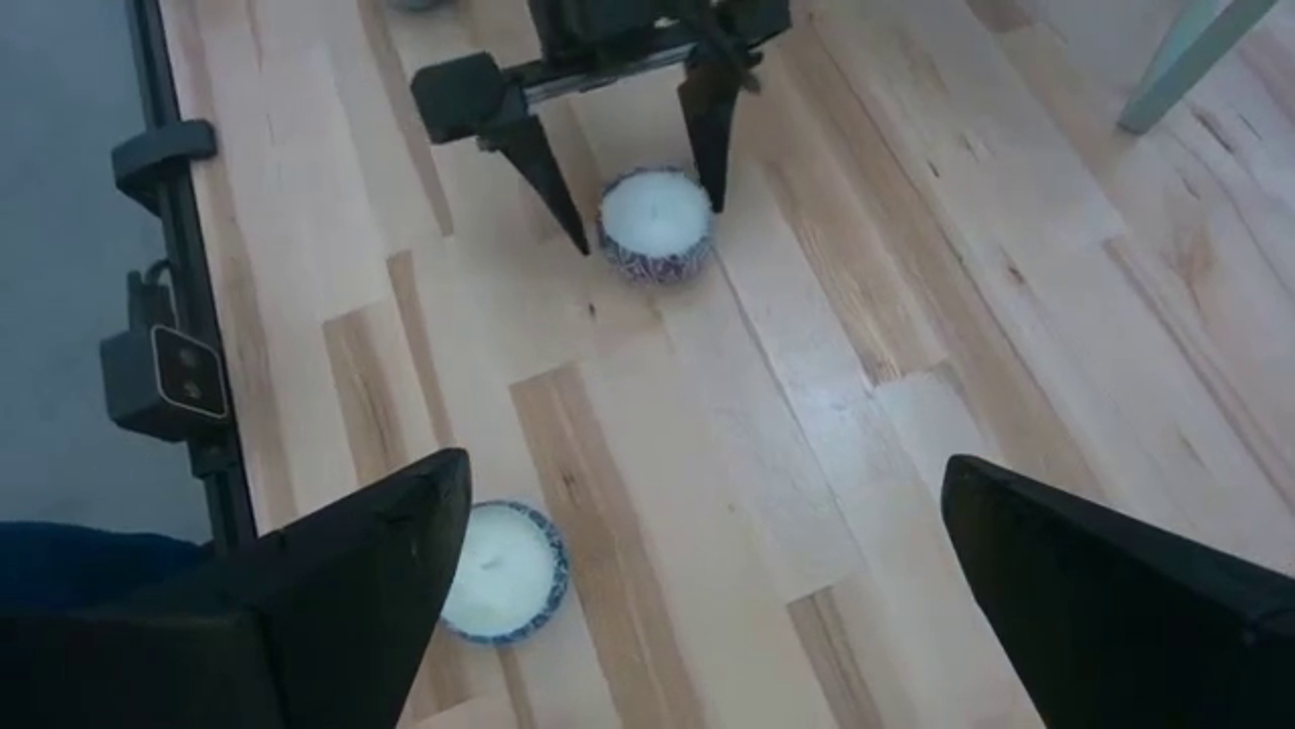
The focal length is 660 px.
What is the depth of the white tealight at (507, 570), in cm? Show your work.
Actual span ≈ 5.3 cm
Edges: (488, 638), (524, 514)
Span in pixels = sqrt((524 - 488)^2 + (638 - 514)^2) = 129 px
Depth = focal length * actual span / span in pixels = 660 * 5.3 / 129 = 27.1 cm
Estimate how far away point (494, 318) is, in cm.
36.0
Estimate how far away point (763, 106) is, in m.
0.40
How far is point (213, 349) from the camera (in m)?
0.34
